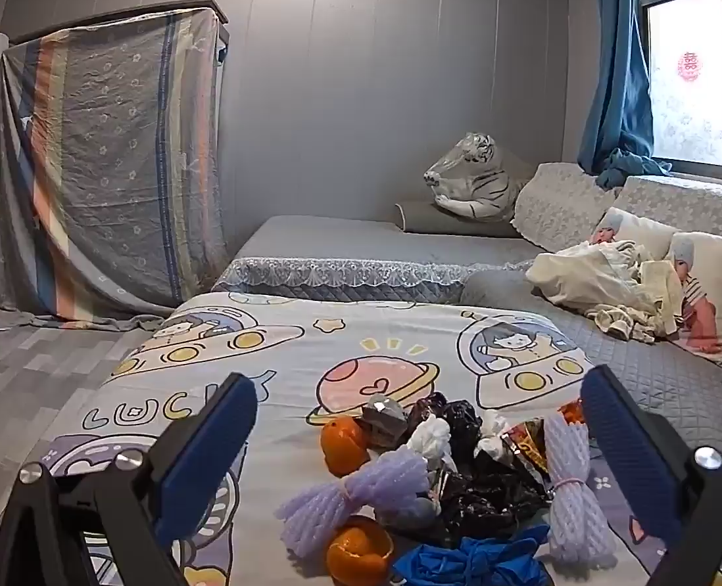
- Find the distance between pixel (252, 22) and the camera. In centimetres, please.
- Around 201.0 cm
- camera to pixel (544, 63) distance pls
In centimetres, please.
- Around 222.6 cm
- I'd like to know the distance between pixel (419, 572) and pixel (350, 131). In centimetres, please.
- Around 238.6 cm
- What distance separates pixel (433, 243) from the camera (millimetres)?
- Around 1987 mm
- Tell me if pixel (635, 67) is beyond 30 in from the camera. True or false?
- True
